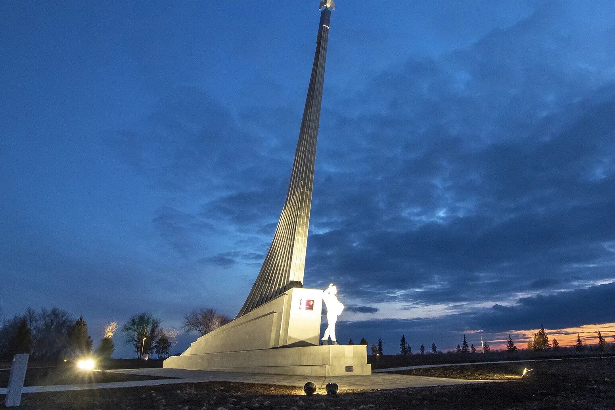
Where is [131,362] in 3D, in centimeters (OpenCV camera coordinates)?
(-1772, 1602, 4830)

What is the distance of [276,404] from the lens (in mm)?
8774

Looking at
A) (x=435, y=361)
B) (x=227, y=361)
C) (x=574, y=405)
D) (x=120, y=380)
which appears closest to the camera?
(x=574, y=405)

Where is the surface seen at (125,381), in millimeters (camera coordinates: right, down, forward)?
(-6164, 6033, 16278)

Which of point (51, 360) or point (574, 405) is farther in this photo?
point (51, 360)

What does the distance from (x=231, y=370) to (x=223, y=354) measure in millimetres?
2891

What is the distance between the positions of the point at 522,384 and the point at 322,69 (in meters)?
23.3

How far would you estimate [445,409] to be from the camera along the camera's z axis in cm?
798

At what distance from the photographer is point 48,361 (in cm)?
6403

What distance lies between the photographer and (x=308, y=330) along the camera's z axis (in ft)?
73.8

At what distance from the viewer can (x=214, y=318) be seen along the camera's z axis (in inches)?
2644

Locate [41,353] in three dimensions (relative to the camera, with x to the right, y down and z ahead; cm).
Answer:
(-4073, 2262, 7392)

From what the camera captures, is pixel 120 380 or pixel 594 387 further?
pixel 120 380

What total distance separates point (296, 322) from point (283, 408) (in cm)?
1422

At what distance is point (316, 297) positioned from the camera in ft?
75.2

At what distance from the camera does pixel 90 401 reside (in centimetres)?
973

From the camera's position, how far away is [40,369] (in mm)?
29429

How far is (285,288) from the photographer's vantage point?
23.7 meters

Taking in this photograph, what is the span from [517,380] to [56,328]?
3178 inches

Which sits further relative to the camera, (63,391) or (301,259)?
(301,259)

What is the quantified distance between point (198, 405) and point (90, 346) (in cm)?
6609

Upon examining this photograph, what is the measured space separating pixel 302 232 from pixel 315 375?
990cm

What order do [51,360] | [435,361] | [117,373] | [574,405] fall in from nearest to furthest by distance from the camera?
[574,405] < [117,373] < [435,361] < [51,360]
